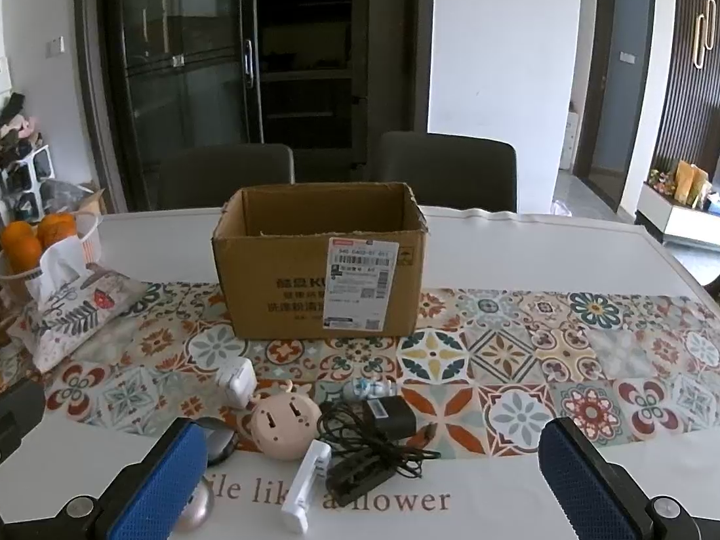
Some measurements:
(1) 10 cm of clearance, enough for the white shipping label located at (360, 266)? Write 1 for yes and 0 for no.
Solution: 1
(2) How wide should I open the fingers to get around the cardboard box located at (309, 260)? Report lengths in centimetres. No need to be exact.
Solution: Roughly 23 cm.
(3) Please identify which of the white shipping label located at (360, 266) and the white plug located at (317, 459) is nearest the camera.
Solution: The white plug is in front.
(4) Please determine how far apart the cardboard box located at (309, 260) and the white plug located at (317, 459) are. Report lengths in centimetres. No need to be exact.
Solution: Estimated: 21 cm.
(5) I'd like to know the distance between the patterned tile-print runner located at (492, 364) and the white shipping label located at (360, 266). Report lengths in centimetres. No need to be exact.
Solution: I'd say 20 cm.
